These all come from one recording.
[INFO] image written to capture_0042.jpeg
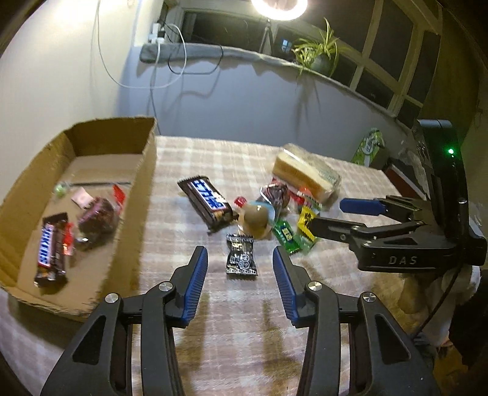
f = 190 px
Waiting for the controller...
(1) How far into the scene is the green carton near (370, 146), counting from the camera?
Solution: About 76.8 centimeters
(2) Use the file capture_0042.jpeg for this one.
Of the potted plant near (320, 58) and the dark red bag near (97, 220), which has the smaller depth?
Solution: The dark red bag
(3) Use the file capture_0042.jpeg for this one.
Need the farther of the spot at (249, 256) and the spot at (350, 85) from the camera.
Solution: The spot at (350, 85)
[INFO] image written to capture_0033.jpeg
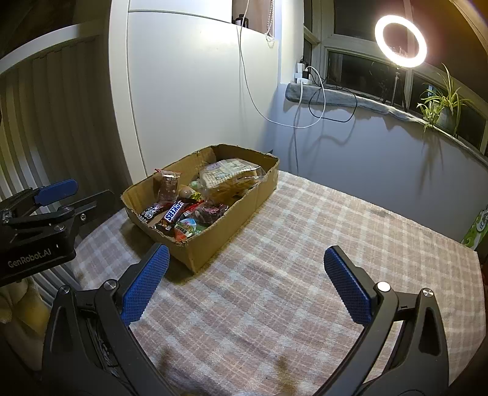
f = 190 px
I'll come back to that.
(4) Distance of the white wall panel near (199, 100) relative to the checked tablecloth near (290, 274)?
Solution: About 42.0 centimeters
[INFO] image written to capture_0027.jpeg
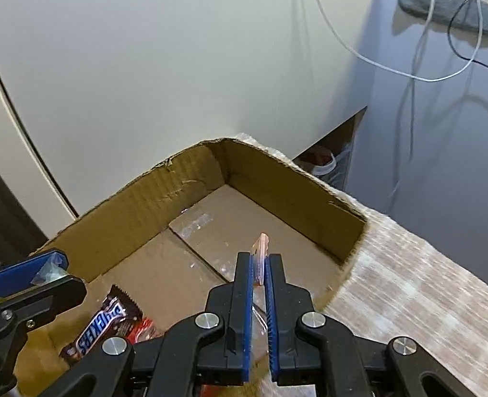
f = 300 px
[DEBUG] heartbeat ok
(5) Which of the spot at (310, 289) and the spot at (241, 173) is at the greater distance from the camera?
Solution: The spot at (241, 173)
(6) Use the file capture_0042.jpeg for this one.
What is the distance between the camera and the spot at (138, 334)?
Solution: About 10.3 centimeters
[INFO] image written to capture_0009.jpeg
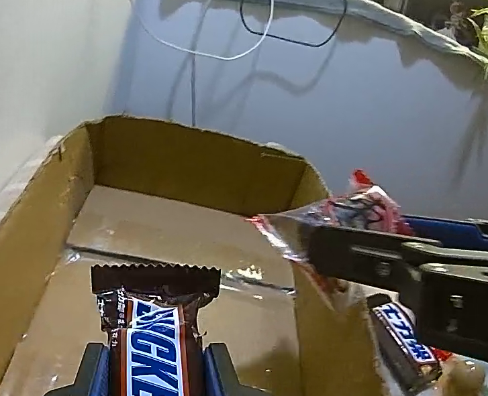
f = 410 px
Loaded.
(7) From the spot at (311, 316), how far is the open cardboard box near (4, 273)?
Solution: About 16.8 centimeters
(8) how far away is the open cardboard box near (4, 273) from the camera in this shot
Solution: About 16.2 centimeters
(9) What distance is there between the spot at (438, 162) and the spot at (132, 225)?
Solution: About 72.7 centimeters
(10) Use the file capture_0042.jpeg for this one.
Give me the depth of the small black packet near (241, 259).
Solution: About 16.9 centimeters
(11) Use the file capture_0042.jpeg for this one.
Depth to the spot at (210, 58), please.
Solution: About 50.7 centimeters
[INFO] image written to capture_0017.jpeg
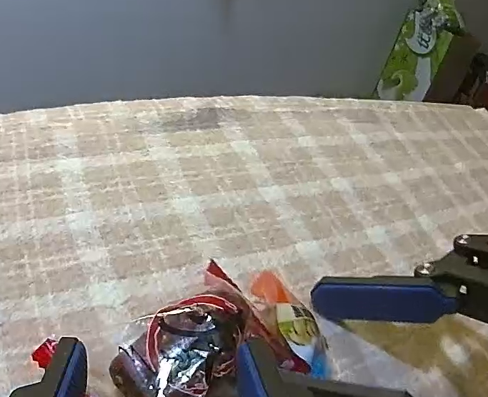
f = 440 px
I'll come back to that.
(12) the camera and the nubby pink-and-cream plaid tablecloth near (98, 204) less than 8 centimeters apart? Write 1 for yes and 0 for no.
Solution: 0
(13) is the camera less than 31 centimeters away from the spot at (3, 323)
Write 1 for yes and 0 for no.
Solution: 1
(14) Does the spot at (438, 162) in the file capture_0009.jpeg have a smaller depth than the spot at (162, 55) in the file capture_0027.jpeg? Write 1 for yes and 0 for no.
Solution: 0
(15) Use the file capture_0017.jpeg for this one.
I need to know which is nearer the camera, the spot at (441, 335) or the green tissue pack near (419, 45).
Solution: The spot at (441, 335)
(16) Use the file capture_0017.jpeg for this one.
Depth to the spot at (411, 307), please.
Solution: About 15.7 centimeters
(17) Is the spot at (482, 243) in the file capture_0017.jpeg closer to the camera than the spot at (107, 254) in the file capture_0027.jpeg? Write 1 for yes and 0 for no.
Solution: 1
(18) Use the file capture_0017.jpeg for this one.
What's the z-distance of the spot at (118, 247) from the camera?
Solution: About 17.5 centimeters
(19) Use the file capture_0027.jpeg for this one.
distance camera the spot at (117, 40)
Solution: About 22.1 centimeters
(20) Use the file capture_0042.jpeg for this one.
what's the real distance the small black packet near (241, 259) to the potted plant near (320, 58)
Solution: About 80.0 centimeters
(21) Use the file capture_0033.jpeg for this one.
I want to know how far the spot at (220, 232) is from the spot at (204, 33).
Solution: About 44.9 centimeters
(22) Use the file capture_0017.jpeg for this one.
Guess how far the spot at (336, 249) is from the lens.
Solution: About 21.3 centimeters
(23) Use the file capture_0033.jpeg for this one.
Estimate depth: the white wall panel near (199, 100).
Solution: About 41.4 centimeters
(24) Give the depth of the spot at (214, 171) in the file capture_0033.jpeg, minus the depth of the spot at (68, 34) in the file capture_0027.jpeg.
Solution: 14.6 centimeters
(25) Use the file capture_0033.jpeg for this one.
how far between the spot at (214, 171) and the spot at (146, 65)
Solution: About 25.5 centimeters
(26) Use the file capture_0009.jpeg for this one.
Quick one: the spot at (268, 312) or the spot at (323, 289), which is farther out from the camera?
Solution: The spot at (268, 312)
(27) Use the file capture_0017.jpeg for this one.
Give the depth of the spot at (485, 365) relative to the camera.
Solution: About 18.7 centimeters
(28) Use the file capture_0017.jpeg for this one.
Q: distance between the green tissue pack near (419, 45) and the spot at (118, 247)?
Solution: About 84.5 centimeters
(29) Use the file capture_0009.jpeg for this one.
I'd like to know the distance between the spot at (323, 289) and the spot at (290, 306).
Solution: About 9.8 centimeters
